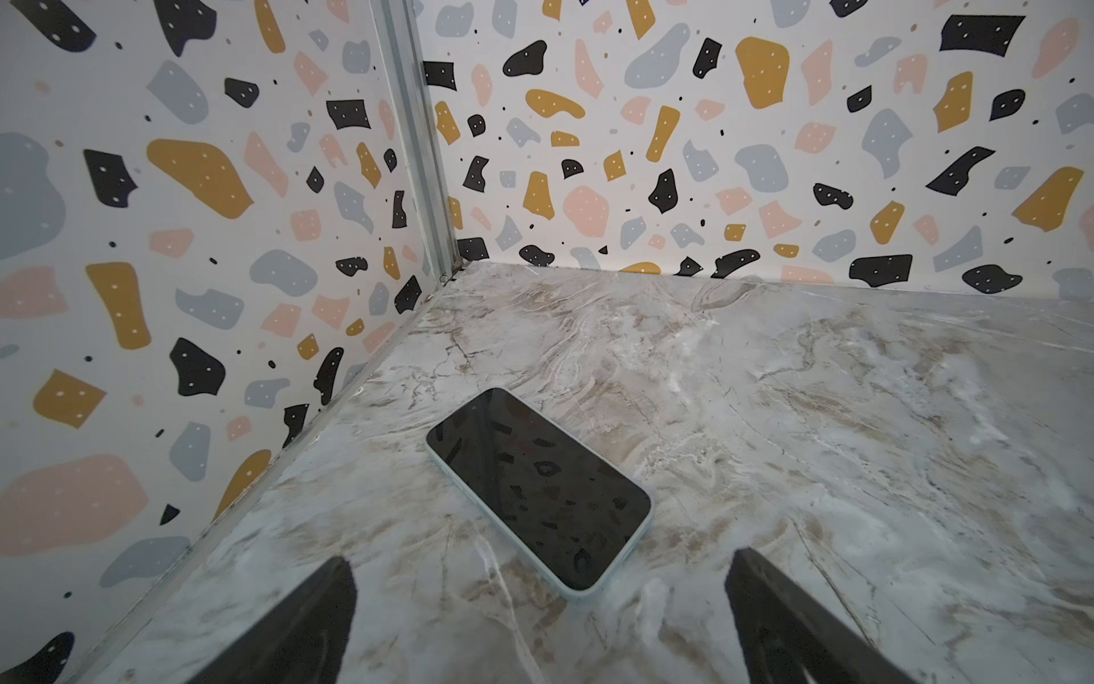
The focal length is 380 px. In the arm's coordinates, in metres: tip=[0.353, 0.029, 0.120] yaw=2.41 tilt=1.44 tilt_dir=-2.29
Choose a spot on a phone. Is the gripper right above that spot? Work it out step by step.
Phone: pixel (567, 507)
Spot straight below the gripper: below the image
Gap right in the image ≈ 0.012 m
Gap up in the image ≈ 0.090 m
Image right, in the arm's axes = (cos(yaw), sin(yaw)) = (cos(2.41), sin(2.41)) = (-0.744, 0.668)
Image up, in the arm's axes = (-sin(yaw), cos(yaw)) = (-0.668, -0.744)
Move = gap right × image right + gap up × image up = 0.012 × (-0.744, 0.668) + 0.090 × (-0.668, -0.744) = (-0.069, -0.059) m
New position = tip + move = (0.353, 0.029) + (-0.069, -0.059) = (0.284, -0.030) m
Length of the move = √((-0.069)² + (-0.059)²) = 0.091 m
Lined up (within 0.02 m)? 0.091 ≥ 0.02, so no
